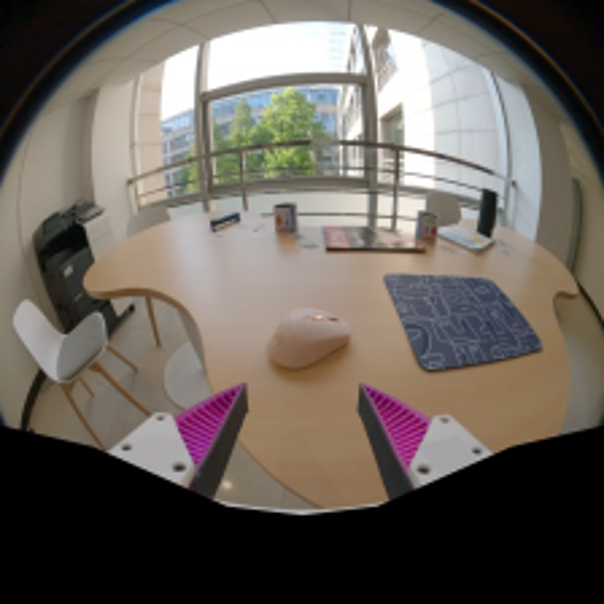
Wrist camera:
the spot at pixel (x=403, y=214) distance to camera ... 1.88 m
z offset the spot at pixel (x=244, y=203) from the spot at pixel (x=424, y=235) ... 1.29 m
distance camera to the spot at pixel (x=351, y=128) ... 1.56 m
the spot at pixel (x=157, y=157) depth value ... 1.78 m
